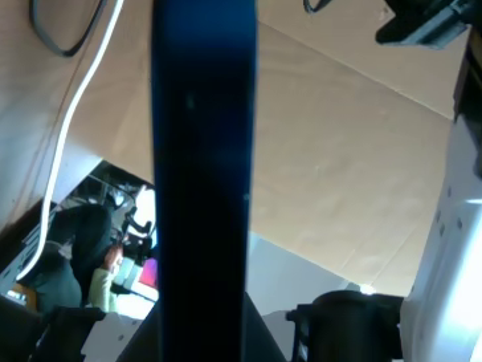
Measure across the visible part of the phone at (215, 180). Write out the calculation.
Physical span ≈ 1.1 cm
Edges: (156, 179), (251, 181)
Span in the image = √((251 - 156)² + (181 - 179)²) = 95 px
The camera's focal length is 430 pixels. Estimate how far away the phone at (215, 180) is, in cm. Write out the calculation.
Depth = focal length × physical span / span in the image = 430 × 1.1 / 95 = 5.0 cm
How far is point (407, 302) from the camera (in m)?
0.293
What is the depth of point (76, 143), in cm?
62.0
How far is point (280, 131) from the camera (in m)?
0.887
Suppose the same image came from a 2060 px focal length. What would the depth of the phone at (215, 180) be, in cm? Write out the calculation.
Depth = focal length × physical span / span in the image = 2060 × 1.1 / 95 = 23.9 cm
